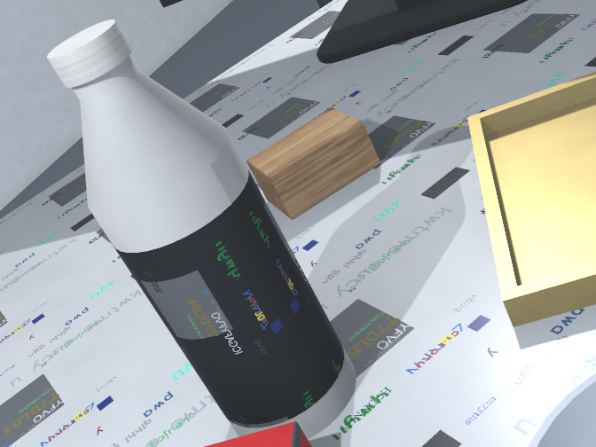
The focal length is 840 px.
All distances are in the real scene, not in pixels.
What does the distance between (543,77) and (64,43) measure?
0.368 m

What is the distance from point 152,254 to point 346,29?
0.549 metres

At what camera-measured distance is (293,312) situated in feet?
1.212

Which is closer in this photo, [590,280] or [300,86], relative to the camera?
[590,280]

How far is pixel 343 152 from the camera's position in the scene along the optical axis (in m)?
0.573

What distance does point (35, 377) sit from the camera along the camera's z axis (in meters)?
0.548

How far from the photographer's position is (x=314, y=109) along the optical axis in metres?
0.726

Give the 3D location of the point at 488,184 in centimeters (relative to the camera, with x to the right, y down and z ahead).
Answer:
(10.7, -2.2, 47.3)

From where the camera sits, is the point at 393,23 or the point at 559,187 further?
the point at 393,23

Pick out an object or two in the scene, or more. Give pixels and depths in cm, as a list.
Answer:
- block (314,161): 56.7 cm
- bottle (202,243): 33.8 cm

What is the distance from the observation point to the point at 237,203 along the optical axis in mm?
345

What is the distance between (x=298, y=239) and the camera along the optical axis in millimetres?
549

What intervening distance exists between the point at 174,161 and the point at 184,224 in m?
0.025

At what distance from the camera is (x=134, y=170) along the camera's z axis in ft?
1.072

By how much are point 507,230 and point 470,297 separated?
0.051 metres

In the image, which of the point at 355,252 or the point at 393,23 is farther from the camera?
the point at 393,23

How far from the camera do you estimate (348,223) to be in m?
0.538

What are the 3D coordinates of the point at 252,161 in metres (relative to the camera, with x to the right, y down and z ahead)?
(-0.032, -0.043, 0.593)
